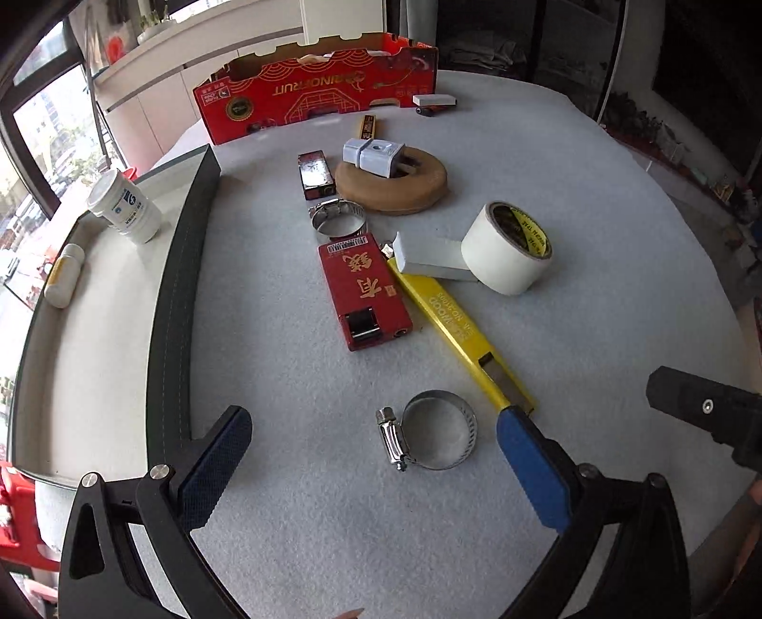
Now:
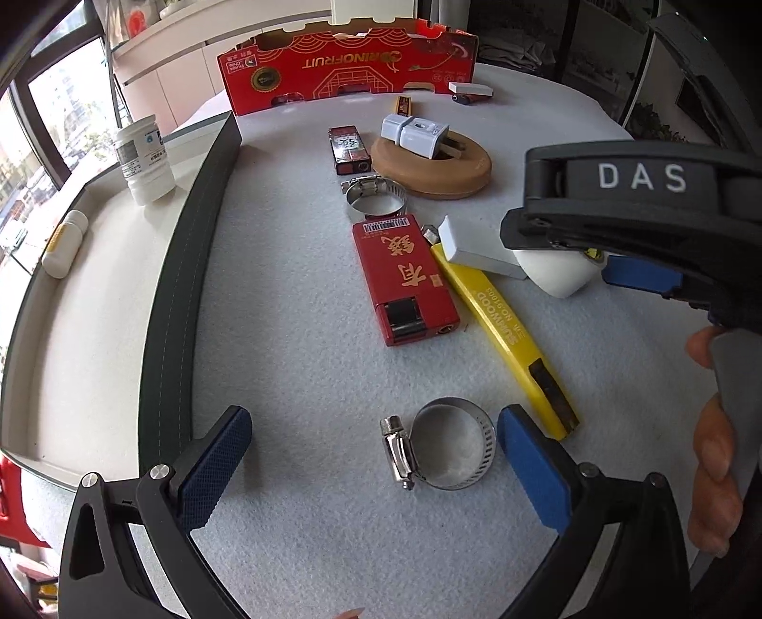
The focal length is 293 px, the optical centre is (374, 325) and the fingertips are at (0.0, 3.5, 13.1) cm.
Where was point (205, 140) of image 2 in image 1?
[188, 172]
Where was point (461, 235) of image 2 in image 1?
[411, 248]
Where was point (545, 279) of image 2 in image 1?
[496, 279]
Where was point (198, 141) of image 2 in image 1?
[182, 173]
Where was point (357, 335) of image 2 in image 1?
[325, 344]
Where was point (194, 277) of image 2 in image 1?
[186, 302]
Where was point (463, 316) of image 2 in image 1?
[415, 320]
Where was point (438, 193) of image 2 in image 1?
[395, 210]
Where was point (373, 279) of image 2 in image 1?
[336, 294]
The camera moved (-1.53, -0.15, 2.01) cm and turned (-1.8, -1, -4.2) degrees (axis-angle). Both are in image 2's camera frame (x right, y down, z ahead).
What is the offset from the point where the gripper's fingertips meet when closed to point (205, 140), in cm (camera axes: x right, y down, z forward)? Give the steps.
Same point in image 1: (188, 172)
Lens distortion: too large to triangulate
Depth by eye ≈ 19.5 cm
Right of the camera ≈ -15.4 cm
Down from the camera ≈ -16.9 cm
Offset = (right, down, depth) - fingertips = (-15.4, -16.9, 19.5) - (0.0, 3.5, 13.1) = (-15.4, -20.4, 6.4) cm
Is that point where the fingertips would close? no
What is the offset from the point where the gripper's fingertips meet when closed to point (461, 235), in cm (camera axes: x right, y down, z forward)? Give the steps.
Same point in image 1: (411, 248)
Lens distortion: too large to triangulate
Depth by eye ≈ 12.5 cm
Right of the camera ≈ 4.0 cm
Down from the camera ≈ -4.1 cm
Offset = (right, down, depth) - fingertips = (4.0, -4.1, 12.5) - (0.0, 3.5, 13.1) = (4.0, -7.6, -0.6) cm
Is that point where the fingertips would close? no
